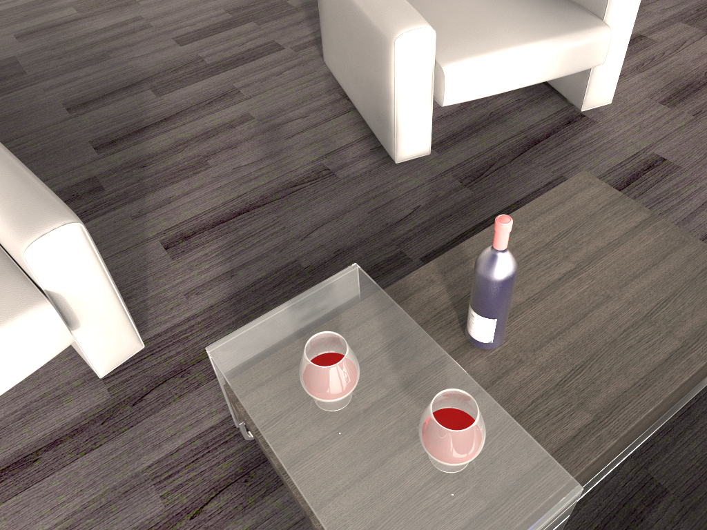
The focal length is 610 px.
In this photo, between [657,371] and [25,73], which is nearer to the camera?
[657,371]

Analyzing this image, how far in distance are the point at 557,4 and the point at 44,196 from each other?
183cm

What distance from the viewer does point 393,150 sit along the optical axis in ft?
7.20

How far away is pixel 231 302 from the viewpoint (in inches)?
72.9

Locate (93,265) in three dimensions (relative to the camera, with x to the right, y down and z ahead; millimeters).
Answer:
(-611, 56, 1439)

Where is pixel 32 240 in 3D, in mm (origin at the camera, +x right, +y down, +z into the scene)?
(-688, -2, 1313)

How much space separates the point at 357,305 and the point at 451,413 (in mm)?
359

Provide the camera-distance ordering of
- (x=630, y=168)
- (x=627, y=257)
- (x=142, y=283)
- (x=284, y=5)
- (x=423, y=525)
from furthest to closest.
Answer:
(x=284, y=5), (x=630, y=168), (x=142, y=283), (x=627, y=257), (x=423, y=525)

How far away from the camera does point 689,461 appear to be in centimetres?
144

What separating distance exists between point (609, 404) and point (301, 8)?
2649 mm

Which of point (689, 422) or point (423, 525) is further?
point (689, 422)

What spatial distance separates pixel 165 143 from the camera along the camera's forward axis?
2.45 meters

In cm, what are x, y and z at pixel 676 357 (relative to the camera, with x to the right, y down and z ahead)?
(71, 26, 135)

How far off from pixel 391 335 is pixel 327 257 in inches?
27.2

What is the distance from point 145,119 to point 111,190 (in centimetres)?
46

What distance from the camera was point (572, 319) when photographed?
1.43 meters

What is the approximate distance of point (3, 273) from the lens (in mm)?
1413

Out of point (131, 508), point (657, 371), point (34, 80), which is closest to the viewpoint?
point (657, 371)

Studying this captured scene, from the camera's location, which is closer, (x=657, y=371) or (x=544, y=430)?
(x=544, y=430)

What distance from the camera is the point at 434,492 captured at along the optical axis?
3.51ft

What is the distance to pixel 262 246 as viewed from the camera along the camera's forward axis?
201cm

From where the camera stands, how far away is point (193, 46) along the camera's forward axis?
9.88 ft

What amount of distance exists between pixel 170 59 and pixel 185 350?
173cm
